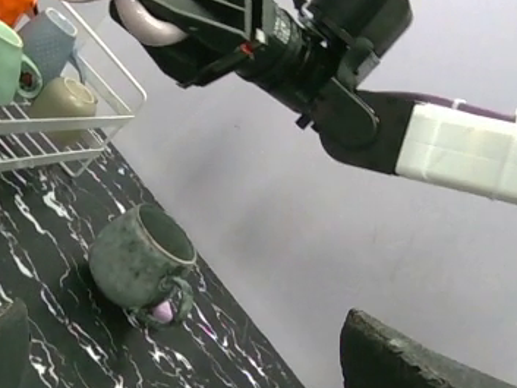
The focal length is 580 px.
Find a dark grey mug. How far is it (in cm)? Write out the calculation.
Position in the image: (142, 255)
Endpoints: (107, 226), (191, 310)
Size in the image = sqrt((191 - 107)^2 + (310 - 226)^2) = 119 px
True size ≈ 11.5 cm
Depth = focal length * true size / size in the image = 580 * 11.5 / 119 = 56.1 cm
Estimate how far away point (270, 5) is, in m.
0.399
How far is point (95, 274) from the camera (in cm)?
55.8
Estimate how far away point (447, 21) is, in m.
0.695
